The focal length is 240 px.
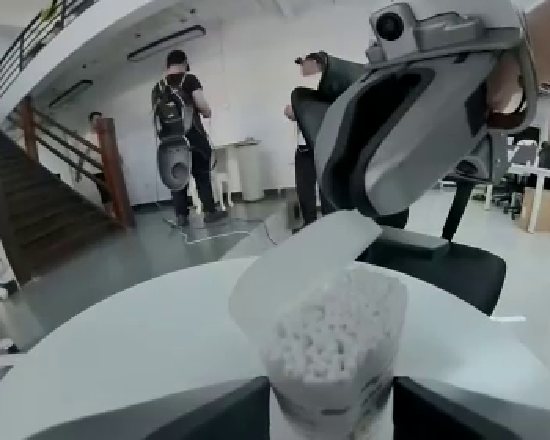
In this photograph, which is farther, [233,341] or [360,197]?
[233,341]

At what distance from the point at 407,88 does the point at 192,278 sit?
0.312 metres

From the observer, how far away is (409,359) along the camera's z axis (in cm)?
13.8

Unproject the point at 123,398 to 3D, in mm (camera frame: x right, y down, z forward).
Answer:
(-136, 139, 156)

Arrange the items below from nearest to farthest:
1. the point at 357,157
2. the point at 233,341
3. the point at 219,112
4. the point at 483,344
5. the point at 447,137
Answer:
the point at 447,137, the point at 357,157, the point at 483,344, the point at 233,341, the point at 219,112

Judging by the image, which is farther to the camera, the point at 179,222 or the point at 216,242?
the point at 179,222

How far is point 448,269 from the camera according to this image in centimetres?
64.6

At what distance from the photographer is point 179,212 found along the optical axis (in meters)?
2.610

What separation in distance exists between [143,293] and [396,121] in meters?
0.334

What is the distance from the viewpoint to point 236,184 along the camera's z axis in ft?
11.237

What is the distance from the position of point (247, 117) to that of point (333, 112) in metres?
3.534

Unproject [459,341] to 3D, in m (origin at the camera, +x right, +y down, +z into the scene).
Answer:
(0.143, 0.094, 0.134)

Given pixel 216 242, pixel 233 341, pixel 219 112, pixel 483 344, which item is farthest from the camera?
pixel 219 112

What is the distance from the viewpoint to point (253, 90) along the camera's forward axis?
324.3 cm

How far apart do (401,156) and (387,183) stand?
0.43 inches

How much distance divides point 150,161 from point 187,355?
13.938 feet

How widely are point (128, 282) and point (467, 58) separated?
70.56 inches

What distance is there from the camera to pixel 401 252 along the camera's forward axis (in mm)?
409

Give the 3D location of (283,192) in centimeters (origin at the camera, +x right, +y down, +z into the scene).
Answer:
(12.3, -41.0, 358.1)

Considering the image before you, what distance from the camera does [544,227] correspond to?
1.890m

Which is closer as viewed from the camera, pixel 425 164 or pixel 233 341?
pixel 425 164

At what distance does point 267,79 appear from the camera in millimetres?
3176

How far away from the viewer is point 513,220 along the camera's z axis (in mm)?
2353
